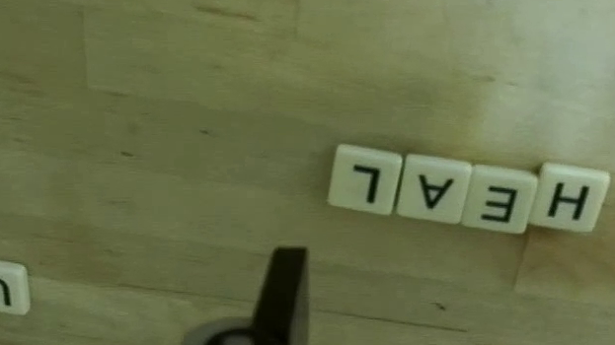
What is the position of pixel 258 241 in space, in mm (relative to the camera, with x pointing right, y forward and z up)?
(-15, 223, -21)

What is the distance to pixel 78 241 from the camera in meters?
0.23

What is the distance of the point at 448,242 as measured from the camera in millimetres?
214

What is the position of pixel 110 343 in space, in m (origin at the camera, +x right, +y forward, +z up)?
(-0.067, 0.252, -0.059)

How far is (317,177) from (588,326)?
3.89 inches

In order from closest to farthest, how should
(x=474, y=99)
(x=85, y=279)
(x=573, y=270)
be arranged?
(x=474, y=99) → (x=573, y=270) → (x=85, y=279)

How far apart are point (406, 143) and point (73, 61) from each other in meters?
0.09

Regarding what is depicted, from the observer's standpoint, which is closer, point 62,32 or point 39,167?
point 62,32

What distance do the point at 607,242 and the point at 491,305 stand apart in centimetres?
4.0

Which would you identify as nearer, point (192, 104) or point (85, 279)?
point (192, 104)

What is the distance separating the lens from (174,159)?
21.3 cm

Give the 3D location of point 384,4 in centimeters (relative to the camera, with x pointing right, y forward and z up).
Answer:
(1.9, 18.2, 4.2)

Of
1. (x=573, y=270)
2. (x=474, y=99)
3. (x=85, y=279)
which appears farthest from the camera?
(x=85, y=279)

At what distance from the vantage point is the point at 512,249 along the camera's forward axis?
0.21m

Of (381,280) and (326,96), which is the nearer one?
(326,96)

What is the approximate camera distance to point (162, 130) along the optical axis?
208mm

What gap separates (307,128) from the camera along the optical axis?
202 mm

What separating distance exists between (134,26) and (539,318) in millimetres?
148

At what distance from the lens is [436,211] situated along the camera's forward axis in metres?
0.21

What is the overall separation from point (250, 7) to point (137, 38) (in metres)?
0.03

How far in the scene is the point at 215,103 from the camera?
20.2 cm

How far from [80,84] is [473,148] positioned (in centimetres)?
10.9

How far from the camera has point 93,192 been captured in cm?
22.2
